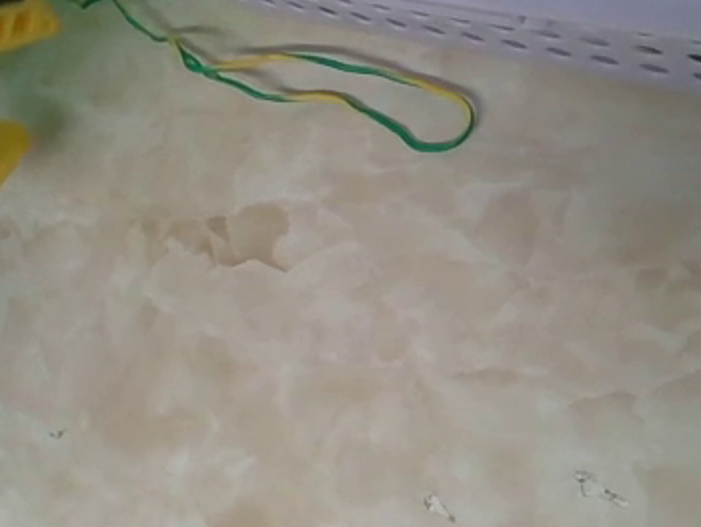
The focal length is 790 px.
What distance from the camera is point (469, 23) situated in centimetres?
25.5

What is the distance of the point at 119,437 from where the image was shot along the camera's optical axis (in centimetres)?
32.9

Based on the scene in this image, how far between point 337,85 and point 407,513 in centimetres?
16.4

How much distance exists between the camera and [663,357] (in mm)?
243

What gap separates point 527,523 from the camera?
0.250 meters

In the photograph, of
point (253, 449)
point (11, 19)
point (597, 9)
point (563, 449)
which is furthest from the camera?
point (253, 449)

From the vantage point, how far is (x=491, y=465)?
25.9 cm

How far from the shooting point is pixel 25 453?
13.81 inches

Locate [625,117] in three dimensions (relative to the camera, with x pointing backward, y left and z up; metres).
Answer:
(-0.262, -0.089, 0.047)

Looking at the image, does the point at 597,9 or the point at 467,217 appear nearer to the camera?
the point at 597,9

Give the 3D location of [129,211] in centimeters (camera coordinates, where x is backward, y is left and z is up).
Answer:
(-35.0, 9.9, 2.3)

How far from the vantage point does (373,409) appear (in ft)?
0.922

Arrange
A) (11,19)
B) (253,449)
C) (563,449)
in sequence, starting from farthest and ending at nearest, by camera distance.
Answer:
(253,449)
(11,19)
(563,449)

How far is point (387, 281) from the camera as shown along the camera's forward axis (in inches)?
11.33

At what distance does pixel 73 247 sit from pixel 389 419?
177 mm

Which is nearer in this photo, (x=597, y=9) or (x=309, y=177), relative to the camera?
(x=597, y=9)

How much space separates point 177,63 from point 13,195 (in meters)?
0.112

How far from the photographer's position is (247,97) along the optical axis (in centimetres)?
33.3

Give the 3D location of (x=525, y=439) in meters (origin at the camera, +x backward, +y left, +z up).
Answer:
(-0.256, -0.057, -0.057)

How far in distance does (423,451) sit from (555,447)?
45 mm

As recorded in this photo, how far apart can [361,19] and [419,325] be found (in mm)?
113

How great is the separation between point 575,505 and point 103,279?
0.721 feet
